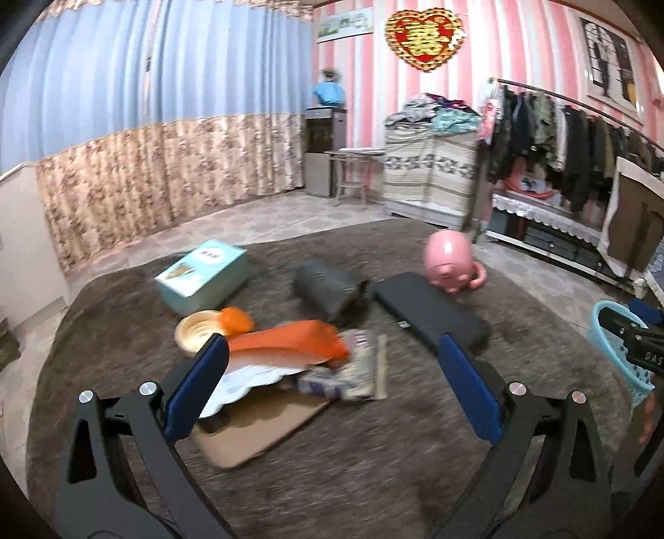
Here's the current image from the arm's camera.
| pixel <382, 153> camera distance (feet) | 7.2 |
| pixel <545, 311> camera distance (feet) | 0.9 |
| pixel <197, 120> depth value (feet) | 5.9 |
